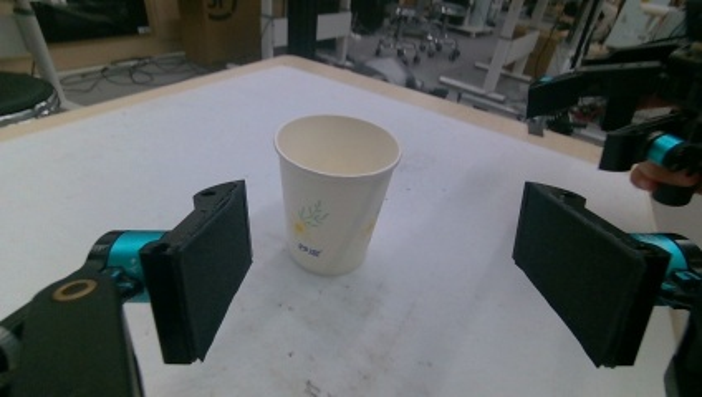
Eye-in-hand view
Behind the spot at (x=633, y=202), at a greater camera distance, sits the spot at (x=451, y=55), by 301cm.
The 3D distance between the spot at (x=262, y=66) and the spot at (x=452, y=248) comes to 47cm.
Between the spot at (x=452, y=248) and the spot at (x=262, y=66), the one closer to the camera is the spot at (x=452, y=248).
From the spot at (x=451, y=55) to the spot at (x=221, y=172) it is 349cm.
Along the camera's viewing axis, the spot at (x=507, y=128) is 48cm out.
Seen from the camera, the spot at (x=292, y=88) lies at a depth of 49cm.
